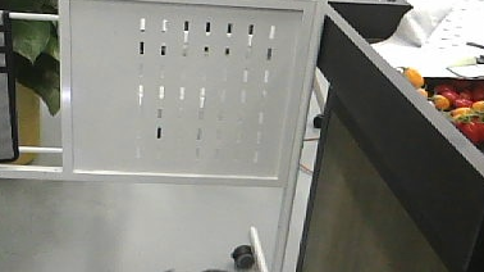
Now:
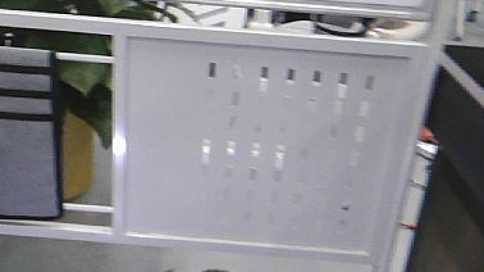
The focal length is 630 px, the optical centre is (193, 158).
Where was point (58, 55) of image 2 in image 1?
[10, 15]
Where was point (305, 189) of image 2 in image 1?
[225, 125]
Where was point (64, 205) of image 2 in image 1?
[19, 148]
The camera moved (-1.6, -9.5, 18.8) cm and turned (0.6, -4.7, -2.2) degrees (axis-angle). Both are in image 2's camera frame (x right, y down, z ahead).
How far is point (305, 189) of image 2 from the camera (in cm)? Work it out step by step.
In image 1: (225, 125)
Lens distortion: small
Corrected for the turn = (225, 125) rotated by (-0.6, 4.7, 2.2) degrees = (278, 134)
Parallax in y = 134 - 189 = -55 px
Pixels from centre = 134 - 158 = -24 px
Depth = (focal length · move down - pixels from centre · move ahead) / parallax = (630 · (-9.5) - (-24) · 18.8) / (-55) = (-5985 - (-451.2)) / (-55) = -5533.8 / (-55) = 100.6 cm
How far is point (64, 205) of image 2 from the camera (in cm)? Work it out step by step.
In image 1: (19, 148)
Lens distortion: small
Corrected for the turn = (19, 148) rotated by (-0.6, 4.7, 2.2) degrees = (74, 149)
Parallax in y = 149 - 205 = -56 px
Pixels from centre = 149 - 158 = -9 px
Depth = (focal length · move down - pixels from centre · move ahead) / parallax = (630 · (-9.5) - (-9) · 18.8) / (-56) = (-5985 - (-169.2)) / (-56) = -5815.8 / (-56) = 103.9 cm
